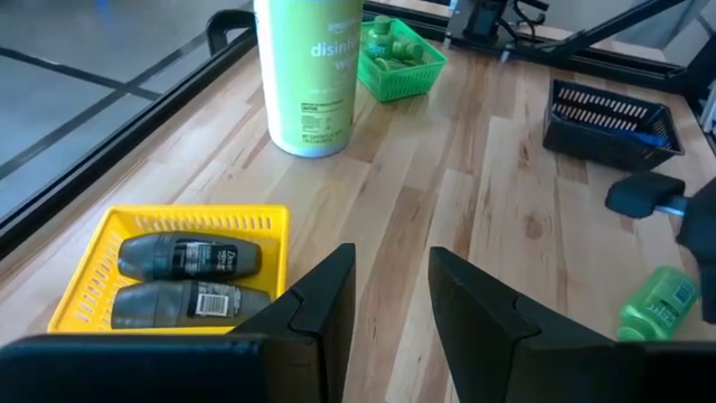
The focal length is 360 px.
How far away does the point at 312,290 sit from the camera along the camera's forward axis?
7.5 cm

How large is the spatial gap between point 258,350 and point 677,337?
43.1 cm

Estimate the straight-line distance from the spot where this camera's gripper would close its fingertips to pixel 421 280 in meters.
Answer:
0.249

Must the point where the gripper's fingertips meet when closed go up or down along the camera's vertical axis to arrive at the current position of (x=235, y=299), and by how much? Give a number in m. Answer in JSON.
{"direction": "down", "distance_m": 0.057}

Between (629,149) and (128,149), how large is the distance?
0.612m

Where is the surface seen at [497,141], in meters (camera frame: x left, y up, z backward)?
(-0.190, 0.087, -0.500)

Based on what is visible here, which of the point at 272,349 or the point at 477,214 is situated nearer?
the point at 272,349

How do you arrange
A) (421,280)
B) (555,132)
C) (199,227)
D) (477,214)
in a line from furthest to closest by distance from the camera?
(555,132) > (477,214) > (421,280) > (199,227)

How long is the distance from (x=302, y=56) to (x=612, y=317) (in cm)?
38.3

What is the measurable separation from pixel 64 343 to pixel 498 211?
1.392 feet

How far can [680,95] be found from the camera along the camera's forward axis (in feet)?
2.060

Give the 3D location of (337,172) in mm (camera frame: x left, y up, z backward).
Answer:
(27, 38, -436)

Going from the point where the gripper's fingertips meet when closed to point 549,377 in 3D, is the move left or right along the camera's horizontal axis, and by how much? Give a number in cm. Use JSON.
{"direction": "right", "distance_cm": 1.6}

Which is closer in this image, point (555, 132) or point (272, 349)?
point (272, 349)

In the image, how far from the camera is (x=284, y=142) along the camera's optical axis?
1.432 feet

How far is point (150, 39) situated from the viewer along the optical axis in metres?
2.404

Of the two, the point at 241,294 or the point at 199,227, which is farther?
the point at 199,227

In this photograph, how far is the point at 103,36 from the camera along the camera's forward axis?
2372mm

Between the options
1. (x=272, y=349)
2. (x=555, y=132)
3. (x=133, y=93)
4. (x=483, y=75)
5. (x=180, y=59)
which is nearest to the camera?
(x=272, y=349)

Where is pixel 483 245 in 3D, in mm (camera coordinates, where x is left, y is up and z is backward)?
(-130, -43, -381)

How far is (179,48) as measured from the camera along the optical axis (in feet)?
7.692

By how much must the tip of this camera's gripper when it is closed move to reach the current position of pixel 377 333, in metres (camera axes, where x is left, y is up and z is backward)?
(-0.005, -0.091, -0.201)

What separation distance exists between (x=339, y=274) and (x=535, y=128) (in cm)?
53.4

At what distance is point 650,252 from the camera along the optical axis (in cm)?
39.0

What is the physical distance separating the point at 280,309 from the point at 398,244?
1.024 feet

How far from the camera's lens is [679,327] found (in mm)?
333

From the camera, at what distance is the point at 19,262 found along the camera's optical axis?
326 millimetres
